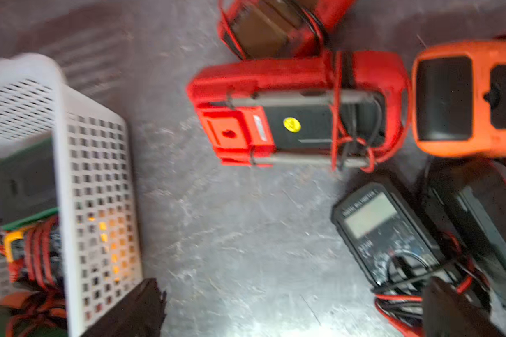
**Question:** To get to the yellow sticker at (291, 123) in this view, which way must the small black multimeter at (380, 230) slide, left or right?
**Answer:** left

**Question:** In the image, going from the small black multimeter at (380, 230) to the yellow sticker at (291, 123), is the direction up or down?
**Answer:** up

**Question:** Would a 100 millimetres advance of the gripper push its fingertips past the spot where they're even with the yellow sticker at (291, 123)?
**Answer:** no

